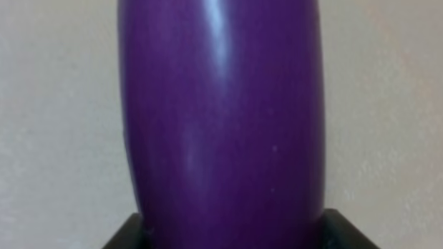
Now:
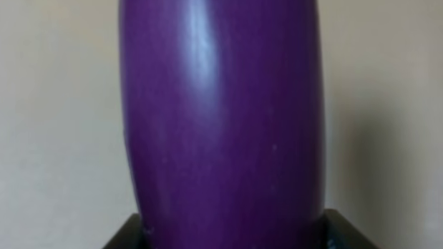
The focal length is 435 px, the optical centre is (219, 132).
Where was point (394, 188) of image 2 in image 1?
out of view
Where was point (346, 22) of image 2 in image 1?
out of view
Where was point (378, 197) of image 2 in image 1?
out of view
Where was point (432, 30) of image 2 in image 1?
out of view
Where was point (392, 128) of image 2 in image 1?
out of view
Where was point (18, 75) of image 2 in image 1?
out of view
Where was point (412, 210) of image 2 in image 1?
out of view
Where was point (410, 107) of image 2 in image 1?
out of view
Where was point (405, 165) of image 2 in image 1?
out of view
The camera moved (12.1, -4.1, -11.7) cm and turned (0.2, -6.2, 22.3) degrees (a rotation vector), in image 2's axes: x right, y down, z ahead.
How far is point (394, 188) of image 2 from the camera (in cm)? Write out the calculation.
Same point in image 1: out of view, so can't triangulate
Estimated depth: about 27.6 cm
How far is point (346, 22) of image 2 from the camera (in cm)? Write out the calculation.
Same point in image 1: out of view, so can't triangulate
Estimated depth: about 27.5 cm
